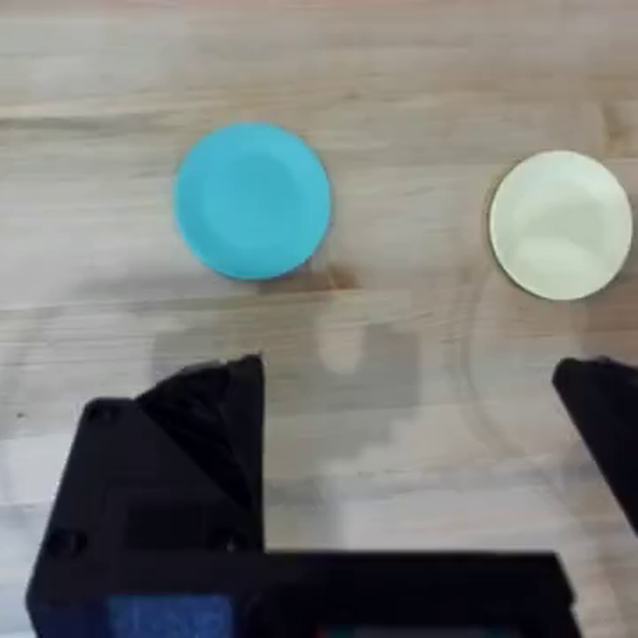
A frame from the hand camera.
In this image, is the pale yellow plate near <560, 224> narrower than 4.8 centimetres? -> No.
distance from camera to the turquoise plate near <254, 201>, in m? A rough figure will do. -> Depth: 0.47 metres.
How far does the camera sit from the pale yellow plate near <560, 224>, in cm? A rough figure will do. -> Maybe 50 centimetres.
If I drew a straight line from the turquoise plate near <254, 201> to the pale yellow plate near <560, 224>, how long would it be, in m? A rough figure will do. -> Best guess: 0.24 metres.
